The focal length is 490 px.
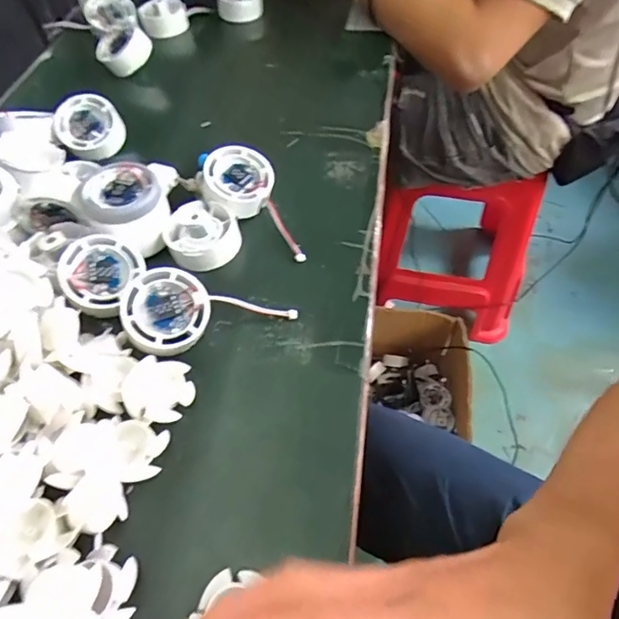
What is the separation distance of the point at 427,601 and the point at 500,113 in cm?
73.4

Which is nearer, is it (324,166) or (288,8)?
(324,166)

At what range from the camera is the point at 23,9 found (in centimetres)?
54.3

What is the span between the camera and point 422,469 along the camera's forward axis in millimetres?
494

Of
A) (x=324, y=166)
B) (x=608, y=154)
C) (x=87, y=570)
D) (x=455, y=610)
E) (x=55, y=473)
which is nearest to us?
(x=455, y=610)

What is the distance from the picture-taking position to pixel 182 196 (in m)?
0.407

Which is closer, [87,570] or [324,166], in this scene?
[87,570]

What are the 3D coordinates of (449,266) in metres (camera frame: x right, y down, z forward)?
(0.393, -0.122, 1.380)

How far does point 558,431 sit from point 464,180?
2.082ft

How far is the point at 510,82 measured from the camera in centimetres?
70.7

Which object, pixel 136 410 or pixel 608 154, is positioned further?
pixel 608 154

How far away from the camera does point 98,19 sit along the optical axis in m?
0.575

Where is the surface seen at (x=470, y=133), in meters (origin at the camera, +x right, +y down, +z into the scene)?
(0.252, -0.276, 0.771)

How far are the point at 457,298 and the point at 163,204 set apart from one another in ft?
2.763

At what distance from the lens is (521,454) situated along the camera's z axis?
102.8 centimetres

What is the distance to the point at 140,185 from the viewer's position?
368mm

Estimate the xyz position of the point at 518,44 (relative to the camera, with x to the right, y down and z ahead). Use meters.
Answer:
(0.243, -0.308, 0.572)

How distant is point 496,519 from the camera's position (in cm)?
46.0

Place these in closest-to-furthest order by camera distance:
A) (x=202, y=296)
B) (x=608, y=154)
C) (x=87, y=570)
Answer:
(x=87, y=570), (x=202, y=296), (x=608, y=154)

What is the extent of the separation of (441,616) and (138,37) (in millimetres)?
595

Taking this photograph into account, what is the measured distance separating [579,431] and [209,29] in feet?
2.041

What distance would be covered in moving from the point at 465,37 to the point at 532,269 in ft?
3.001

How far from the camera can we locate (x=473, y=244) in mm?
1404
